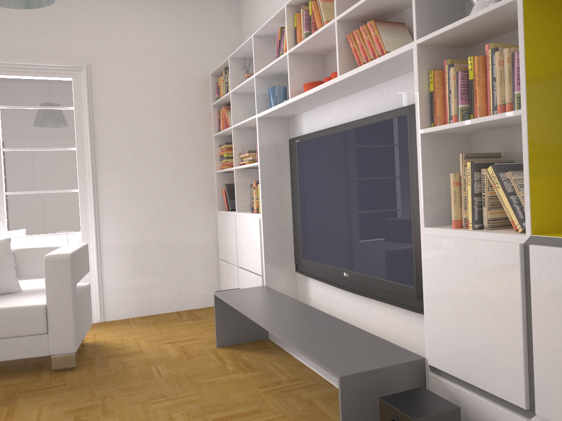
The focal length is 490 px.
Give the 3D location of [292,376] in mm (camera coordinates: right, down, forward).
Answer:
(73, 1142, 3153)

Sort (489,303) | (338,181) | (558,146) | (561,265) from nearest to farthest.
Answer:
(561,265) < (558,146) < (489,303) < (338,181)

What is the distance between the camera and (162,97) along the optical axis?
4.98 metres

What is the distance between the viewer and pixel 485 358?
181 centimetres

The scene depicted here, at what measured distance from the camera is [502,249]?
67.5 inches

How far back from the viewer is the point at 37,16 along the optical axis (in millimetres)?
4534

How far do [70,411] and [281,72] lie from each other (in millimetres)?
2754

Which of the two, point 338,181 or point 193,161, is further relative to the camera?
point 193,161

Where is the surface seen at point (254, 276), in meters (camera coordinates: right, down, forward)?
(-0.22, 0.65, 4.17)

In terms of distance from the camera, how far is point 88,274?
471cm

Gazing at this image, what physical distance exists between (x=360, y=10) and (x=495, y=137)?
3.33 feet

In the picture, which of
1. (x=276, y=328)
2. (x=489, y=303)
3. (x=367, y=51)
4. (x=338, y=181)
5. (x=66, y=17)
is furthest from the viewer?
(x=66, y=17)

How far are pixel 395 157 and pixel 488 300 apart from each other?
1.03 m

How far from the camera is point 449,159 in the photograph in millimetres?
2178

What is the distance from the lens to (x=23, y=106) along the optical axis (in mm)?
4531

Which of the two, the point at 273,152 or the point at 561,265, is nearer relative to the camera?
the point at 561,265

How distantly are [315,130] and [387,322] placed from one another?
1496mm

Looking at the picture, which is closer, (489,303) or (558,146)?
(558,146)

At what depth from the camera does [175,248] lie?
16.5 feet

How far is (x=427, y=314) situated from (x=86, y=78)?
3.94 m

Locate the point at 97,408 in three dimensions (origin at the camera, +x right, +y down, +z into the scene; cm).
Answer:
(-106, 120, 281)

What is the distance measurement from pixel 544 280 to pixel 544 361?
267mm

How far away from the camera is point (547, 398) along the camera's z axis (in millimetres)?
1579
